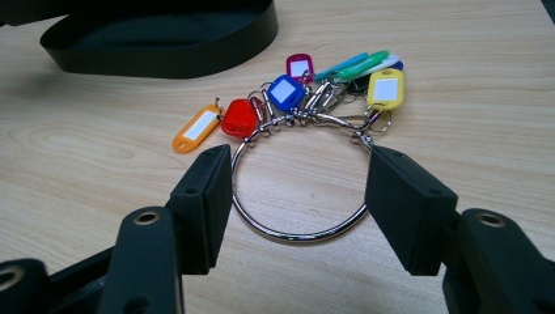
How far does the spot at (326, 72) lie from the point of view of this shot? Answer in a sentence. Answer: The estimated depth of the spot at (326, 72) from the camera is 0.213 m.
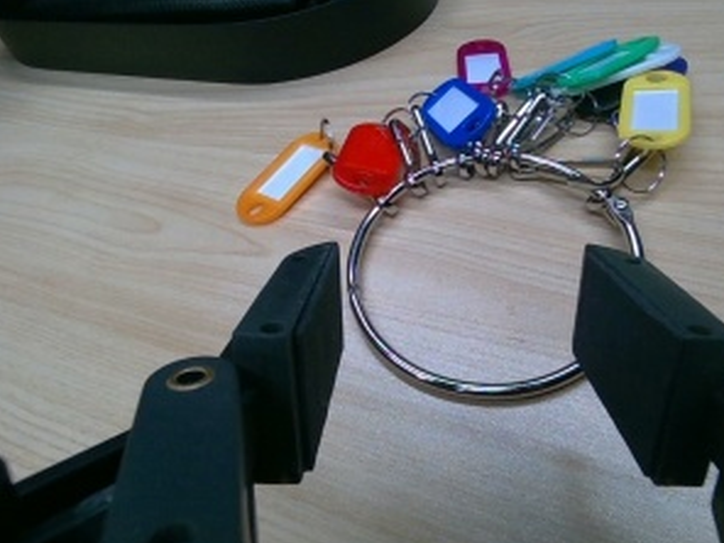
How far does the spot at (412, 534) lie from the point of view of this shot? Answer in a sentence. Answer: The estimated depth of the spot at (412, 534) from the camera is 0.115 m.
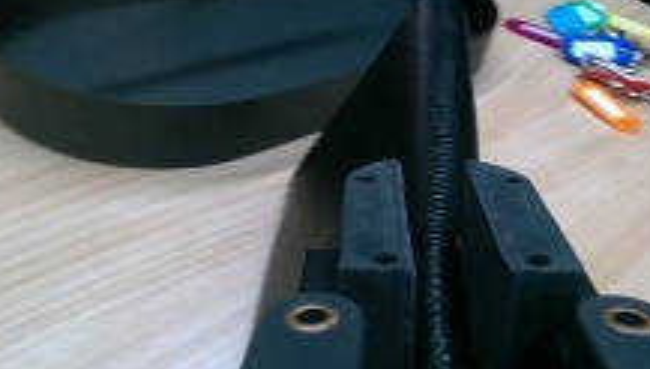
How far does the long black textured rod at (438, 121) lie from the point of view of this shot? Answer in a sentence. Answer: The estimated depth of the long black textured rod at (438, 121) from the camera is 0.159 m.
